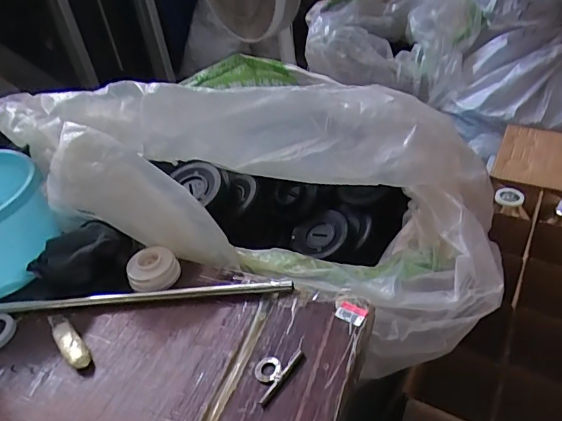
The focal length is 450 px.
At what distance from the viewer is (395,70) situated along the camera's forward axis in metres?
1.838

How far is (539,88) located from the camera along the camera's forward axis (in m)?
1.484

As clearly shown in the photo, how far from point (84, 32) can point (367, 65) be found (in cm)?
127.1

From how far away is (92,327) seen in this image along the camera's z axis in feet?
1.894

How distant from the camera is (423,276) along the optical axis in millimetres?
602

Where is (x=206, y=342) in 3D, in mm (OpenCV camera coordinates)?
(-89, 158, 538)

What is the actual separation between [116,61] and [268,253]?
5.796 feet

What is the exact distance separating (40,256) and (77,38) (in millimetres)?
1753

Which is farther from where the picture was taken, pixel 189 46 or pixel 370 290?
pixel 189 46

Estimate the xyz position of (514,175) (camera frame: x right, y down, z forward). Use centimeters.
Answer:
(57.8, -8.6, 107.6)

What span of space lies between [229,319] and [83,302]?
7.85 inches

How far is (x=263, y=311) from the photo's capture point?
571 mm

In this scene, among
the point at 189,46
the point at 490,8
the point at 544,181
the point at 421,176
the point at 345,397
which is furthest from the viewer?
the point at 189,46

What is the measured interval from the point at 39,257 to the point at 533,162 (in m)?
1.108

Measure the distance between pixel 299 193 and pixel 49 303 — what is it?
0.519m

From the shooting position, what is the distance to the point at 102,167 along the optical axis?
0.593m

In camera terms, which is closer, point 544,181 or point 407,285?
point 407,285

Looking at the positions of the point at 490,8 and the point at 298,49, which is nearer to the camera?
the point at 298,49

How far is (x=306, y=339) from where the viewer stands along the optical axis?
1.663ft

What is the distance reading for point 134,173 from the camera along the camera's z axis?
24.06 inches

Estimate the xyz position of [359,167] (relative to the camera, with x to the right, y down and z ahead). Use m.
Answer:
(0.117, -0.063, 0.656)

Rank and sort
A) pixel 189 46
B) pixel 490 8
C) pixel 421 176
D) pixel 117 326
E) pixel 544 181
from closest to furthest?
pixel 117 326, pixel 421 176, pixel 544 181, pixel 490 8, pixel 189 46

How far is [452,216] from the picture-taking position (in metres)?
0.617
